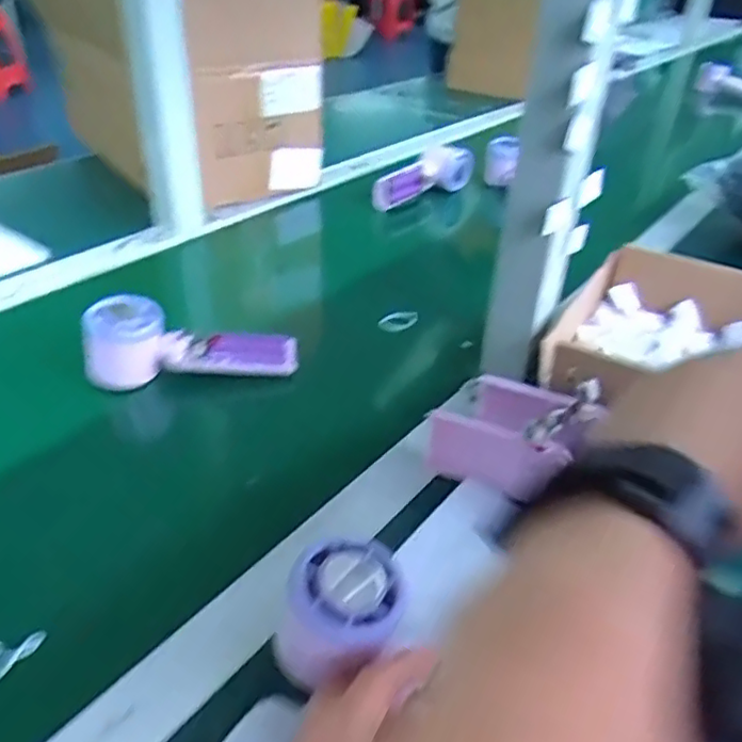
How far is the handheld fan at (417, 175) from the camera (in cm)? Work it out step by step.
Edge pixels: (371, 190), (474, 160)
Actual size ≈ 14.6 cm
Size in pixels = sqrt((474 - 371)^2 + (190 - 160)^2) = 107 px
Focal length ≈ 660 px
Depth = focal length * actual size / size in pixels = 660 * 14.6 / 107 = 90.1 cm
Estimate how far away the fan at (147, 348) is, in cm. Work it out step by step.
Edge pixels: (82, 353), (294, 338)
Actual size ≈ 17.5 cm
Size in pixels = sqrt((294 - 82)^2 + (353 - 338)^2) = 213 px
Depth = focal length * actual size / size in pixels = 660 * 17.5 / 213 = 54.2 cm
